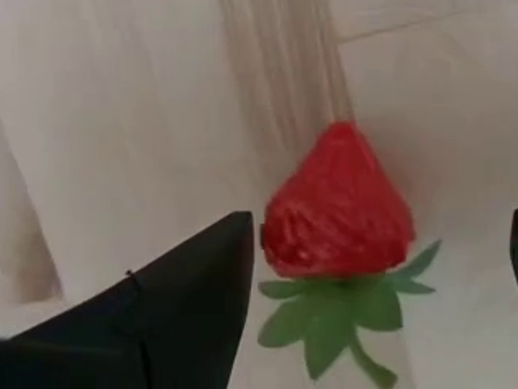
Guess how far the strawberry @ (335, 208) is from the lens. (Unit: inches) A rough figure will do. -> Around 4 inches.
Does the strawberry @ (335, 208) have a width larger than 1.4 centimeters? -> yes
